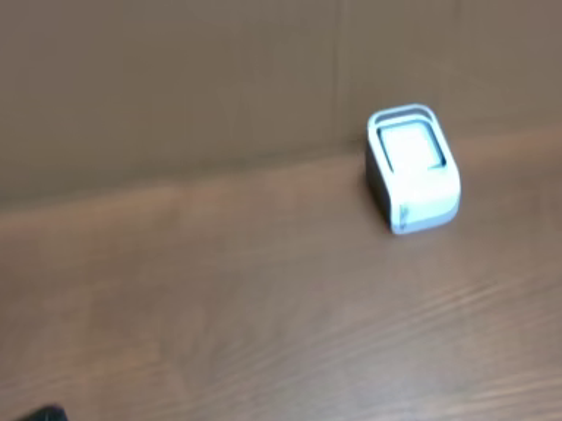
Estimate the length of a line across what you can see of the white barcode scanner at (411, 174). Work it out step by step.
Physical size ~ 15.5 cm
Endpoints: (390, 108), (429, 227)
Size in the image = sqrt((429 - 390)**2 + (227 - 108)**2) = 125 px
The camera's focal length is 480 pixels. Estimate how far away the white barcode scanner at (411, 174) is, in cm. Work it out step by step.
Depth = focal length * physical size / size in the image = 480 * 15.5 / 125 = 59.5 cm
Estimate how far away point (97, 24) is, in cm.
49.9
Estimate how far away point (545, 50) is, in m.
0.62
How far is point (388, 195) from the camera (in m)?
0.55
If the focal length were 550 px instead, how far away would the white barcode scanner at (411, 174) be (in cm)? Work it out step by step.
Depth = focal length * physical size / size in the image = 550 * 15.5 / 125 = 68.2 cm
